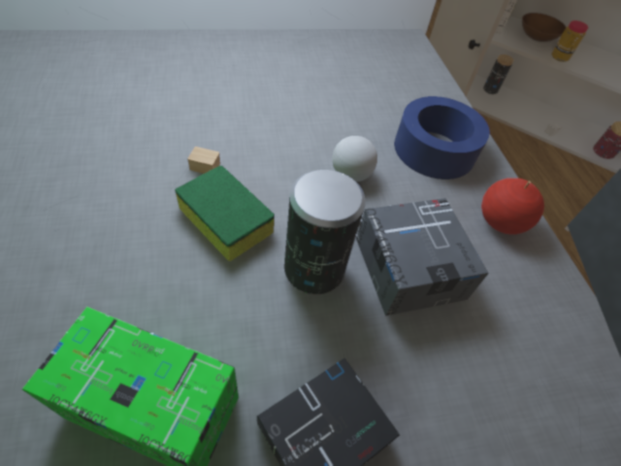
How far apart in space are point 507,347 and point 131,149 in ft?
1.633

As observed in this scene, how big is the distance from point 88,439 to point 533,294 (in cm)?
45.4

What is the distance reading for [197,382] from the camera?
0.988 ft

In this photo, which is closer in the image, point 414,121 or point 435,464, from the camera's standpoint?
point 435,464

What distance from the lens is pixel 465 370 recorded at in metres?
0.407

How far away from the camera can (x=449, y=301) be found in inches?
17.52

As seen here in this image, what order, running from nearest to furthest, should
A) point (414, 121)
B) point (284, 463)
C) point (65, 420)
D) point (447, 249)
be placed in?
point (284, 463), point (65, 420), point (447, 249), point (414, 121)

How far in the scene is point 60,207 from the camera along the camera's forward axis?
0.479 m

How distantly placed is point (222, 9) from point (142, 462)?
67.5cm

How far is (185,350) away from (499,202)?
37.0cm

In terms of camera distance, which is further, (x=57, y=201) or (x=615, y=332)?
(x=57, y=201)

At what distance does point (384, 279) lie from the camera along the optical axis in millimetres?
421

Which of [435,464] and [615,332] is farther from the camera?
[435,464]

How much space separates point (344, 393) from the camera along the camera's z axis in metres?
0.356

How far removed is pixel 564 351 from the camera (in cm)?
42.9

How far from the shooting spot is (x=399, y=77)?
703 mm

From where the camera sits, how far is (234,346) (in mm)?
400

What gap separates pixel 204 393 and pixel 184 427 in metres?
0.024

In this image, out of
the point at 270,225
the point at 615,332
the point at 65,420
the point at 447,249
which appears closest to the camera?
the point at 615,332

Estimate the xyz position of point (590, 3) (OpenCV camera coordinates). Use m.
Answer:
(0.986, -0.808, 1.490)

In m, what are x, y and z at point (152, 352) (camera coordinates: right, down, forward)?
(-0.116, 0.088, 0.311)

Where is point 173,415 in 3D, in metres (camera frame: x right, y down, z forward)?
(-0.093, 0.123, 0.287)

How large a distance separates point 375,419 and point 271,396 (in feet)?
0.305
